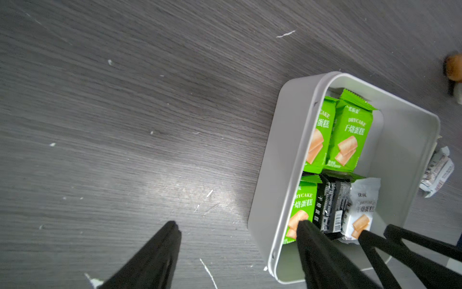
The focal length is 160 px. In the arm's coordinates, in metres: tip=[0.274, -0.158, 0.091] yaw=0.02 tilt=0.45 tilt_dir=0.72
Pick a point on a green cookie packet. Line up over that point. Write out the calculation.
Green cookie packet: at (305, 199)
Spot straight below the gripper: (207, 179)
Error right in the picture: about 0.095 m
Error up in the picture: about -0.020 m
Picture right, in the arm's axes = (cos(yaw), sin(yaw)) = (cos(0.02), sin(0.02)) = (1.000, 0.020)
Picture up, in the arm's axes = (-sin(yaw), cos(yaw)) = (-0.020, 1.000)
Move = error right * picture right + error up * picture up = 0.095 * (1.000, 0.020) + (-0.020) * (-0.020, 1.000) = (0.095, -0.018) m
New position = tip + move = (0.274, -0.158) + (0.095, -0.018) = (0.369, -0.176) m
Length of the move = sqrt(0.095^2 + (-0.018)^2) = 0.097 m
Lined up already (within 0.02 m)? 0.097 >= 0.02, so no
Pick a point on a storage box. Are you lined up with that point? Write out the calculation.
Storage box: at (405, 129)
Spot straight below the gripper: (207, 179)
Error right in the picture: about 0.253 m
Error up in the picture: about 0.040 m
Picture right, in the arm's axes = (cos(yaw), sin(yaw)) = (cos(0.02), sin(0.02)) = (1.000, 0.020)
Picture up, in the arm's axes = (-sin(yaw), cos(yaw)) = (-0.020, 1.000)
Move = error right * picture right + error up * picture up = 0.253 * (1.000, 0.020) + 0.040 * (-0.020, 1.000) = (0.252, 0.045) m
New position = tip + move = (0.274, -0.158) + (0.252, 0.045) = (0.526, -0.113) m
Length of the move = sqrt(0.252^2 + 0.045^2) = 0.256 m
Lined up (within 0.02 m)? 0.256 >= 0.02, so no
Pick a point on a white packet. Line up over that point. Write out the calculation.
White packet: at (363, 199)
Spot straight below the gripper: (207, 179)
Error right in the picture: about 0.189 m
Error up in the picture: about -0.040 m
Picture right, in the arm's axes = (cos(yaw), sin(yaw)) = (cos(0.02), sin(0.02)) = (1.000, 0.020)
Picture up, in the arm's axes = (-sin(yaw), cos(yaw)) = (-0.020, 1.000)
Move = error right * picture right + error up * picture up = 0.189 * (1.000, 0.020) + (-0.040) * (-0.020, 1.000) = (0.190, -0.036) m
New position = tip + move = (0.274, -0.158) + (0.190, -0.036) = (0.464, -0.194) m
Length of the move = sqrt(0.190^2 + (-0.036)^2) = 0.193 m
Lined up already (within 0.02 m)? 0.193 >= 0.02, so no
